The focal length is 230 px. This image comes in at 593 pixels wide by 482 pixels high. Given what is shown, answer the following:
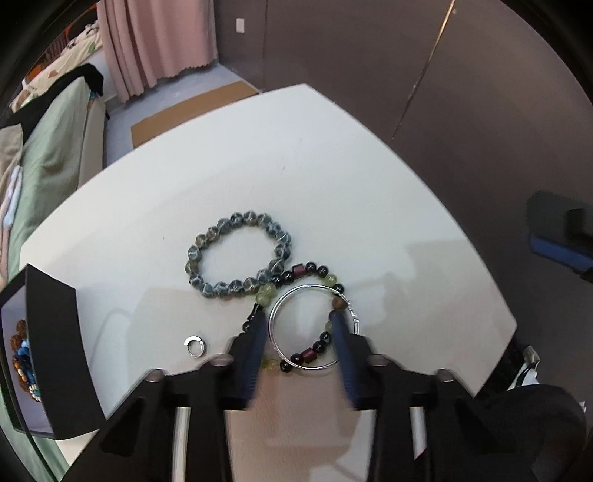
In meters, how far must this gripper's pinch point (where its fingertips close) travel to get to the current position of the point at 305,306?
0.010

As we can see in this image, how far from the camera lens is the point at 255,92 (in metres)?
0.955

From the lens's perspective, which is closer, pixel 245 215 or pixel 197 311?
pixel 197 311

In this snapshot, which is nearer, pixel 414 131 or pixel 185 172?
pixel 185 172

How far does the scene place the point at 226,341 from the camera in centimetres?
12.7

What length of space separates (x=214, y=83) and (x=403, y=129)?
115.3cm

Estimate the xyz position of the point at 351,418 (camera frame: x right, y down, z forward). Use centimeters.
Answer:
(3.3, 9.9, 11.2)

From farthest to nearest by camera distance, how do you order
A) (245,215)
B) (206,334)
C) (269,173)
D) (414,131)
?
1. (414,131)
2. (269,173)
3. (245,215)
4. (206,334)

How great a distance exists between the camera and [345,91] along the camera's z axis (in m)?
0.563

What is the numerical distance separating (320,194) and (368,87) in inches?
22.20

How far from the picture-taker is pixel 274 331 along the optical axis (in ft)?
0.433

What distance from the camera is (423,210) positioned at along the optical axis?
0.559 ft

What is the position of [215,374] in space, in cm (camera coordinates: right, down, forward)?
(-2.9, 4.1, 7.0)

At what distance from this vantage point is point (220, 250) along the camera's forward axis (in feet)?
0.488

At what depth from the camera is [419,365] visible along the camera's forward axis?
0.126m

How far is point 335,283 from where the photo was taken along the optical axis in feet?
0.465

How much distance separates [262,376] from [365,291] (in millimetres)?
85

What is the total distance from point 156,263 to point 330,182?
14.7 centimetres

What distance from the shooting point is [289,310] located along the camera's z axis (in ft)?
0.450

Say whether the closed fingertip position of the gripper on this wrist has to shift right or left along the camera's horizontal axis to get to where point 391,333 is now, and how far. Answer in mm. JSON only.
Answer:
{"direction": "right", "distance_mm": 61}

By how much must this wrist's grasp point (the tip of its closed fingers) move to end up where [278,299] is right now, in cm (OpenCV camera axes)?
(-1.2, -0.9, 0.9)

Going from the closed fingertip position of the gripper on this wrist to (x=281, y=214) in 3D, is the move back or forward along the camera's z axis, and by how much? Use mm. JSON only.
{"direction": "forward", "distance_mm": 31}

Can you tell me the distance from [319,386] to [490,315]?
15.4cm

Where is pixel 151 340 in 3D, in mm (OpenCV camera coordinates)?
(-96, 54, 121)

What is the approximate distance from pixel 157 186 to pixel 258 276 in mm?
124

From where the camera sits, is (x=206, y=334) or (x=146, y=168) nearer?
(x=206, y=334)

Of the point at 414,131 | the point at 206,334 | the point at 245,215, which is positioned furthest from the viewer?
the point at 414,131
